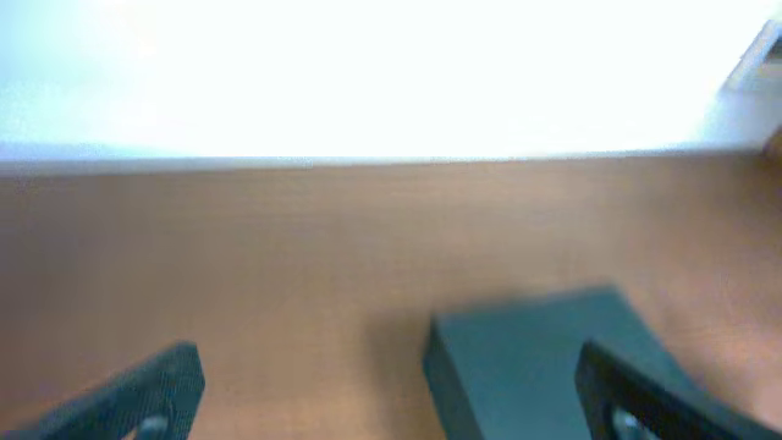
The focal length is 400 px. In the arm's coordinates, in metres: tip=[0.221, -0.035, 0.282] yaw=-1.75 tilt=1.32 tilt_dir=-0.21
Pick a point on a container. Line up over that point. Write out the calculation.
Container: at (537, 355)
Where the gripper would land: below the image
Error right in the image ≈ 0.147 m
Error up in the image ≈ 0.135 m
Image right, in the arm's axes = (cos(yaw), sin(yaw)) = (cos(-1.75), sin(-1.75)) = (-0.178, -0.984)
Image up, in the arm's axes = (-sin(yaw), cos(yaw)) = (0.984, -0.178)
Move = error right × image right + error up × image up = 0.147 × (-0.178, -0.984) + 0.135 × (0.984, -0.178) = (0.107, -0.169) m
New position = tip + move = (0.221, -0.035) + (0.107, -0.169) = (0.328, -0.204) m
Length of the move = √(0.107² + (-0.169)²) = 0.200 m
Lined up before moving (within 0.02 m)? 0.200 ≥ 0.02, so no
